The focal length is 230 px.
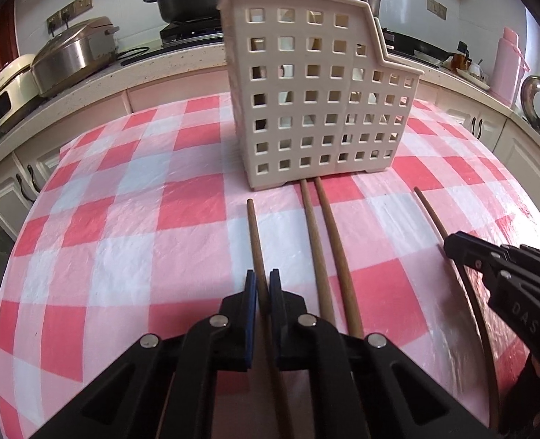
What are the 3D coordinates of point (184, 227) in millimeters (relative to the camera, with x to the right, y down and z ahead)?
(-64, 6, 160)

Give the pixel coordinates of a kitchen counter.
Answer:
[80, 87]

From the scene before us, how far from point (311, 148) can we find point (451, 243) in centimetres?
13.1

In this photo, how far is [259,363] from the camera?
0.332ft

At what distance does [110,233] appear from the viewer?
157mm

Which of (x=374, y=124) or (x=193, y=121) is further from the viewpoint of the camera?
(x=193, y=121)

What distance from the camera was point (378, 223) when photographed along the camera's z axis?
16.1 cm

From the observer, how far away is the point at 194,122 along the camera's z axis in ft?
0.92

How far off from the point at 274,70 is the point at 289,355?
0.456ft

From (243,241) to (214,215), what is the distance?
33 mm

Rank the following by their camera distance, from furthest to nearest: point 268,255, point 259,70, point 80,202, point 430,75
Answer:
point 430,75, point 80,202, point 268,255, point 259,70

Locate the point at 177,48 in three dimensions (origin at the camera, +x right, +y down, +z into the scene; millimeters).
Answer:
(-182, -343, 329)

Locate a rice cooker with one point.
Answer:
(73, 54)

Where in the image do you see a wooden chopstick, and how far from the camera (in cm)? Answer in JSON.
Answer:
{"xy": [254, 237], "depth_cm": 15.2}

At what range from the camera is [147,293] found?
0.410 ft

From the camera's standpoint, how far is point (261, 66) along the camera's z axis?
0.11 meters

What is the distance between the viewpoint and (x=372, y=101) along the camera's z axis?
140 millimetres

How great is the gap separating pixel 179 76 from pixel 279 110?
11.67 inches

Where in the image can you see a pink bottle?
(506, 65)

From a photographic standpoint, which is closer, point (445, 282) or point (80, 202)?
point (445, 282)

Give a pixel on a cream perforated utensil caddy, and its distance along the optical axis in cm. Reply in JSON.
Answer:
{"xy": [319, 98], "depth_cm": 13.1}

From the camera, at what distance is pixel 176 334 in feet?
0.36
